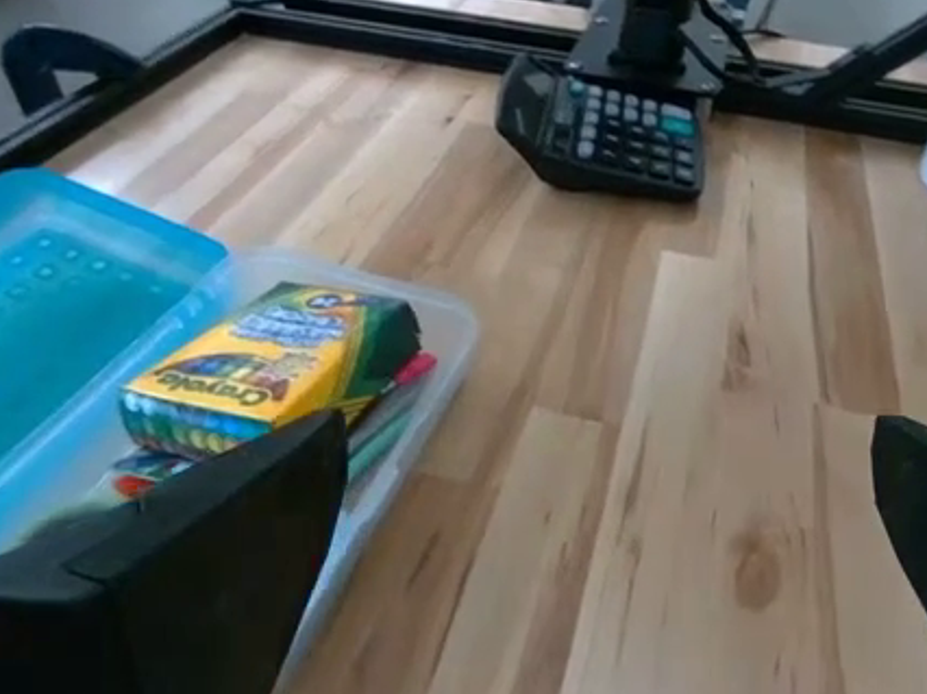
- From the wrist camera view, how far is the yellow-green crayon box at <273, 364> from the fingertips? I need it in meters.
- 0.206 m
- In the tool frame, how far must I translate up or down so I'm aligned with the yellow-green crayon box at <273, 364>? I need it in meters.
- 0.052 m down
